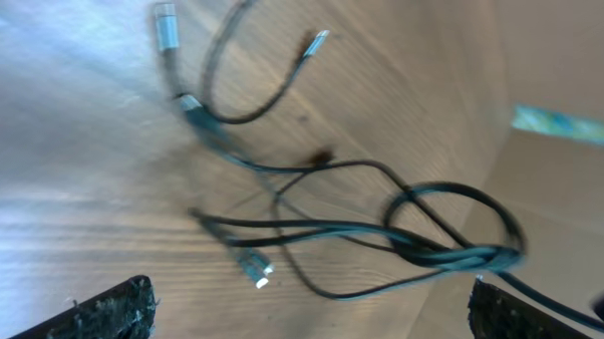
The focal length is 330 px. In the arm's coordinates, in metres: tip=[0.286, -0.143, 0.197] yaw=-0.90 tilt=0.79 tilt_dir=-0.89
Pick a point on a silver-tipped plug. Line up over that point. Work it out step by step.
Silver-tipped plug: pixel (170, 26)
Spot straight below the gripper: (104, 136)
Gap right in the picture ~ 0.058 m
Gap up in the picture ~ 0.070 m
Picture right, in the arm's axes = (cos(yaw), sin(yaw)) = (cos(-0.90), sin(-0.90)) = (0.622, -0.783)
Picture up, in the arm's axes = (-sin(yaw), cos(yaw)) = (0.783, 0.622)
Move = gap right * picture right + gap up * picture up = 0.058 * (0.622, -0.783) + 0.070 * (0.783, 0.622) = (0.091, -0.002) m
New position = tip + move = (0.286, -0.143) + (0.091, -0.002) = (0.377, -0.145) m
Length of the move = sqrt(0.091**2 + (-0.002)**2) = 0.091 m
Lined up before moving (within 0.02 m)? 0.091 >= 0.02, so no
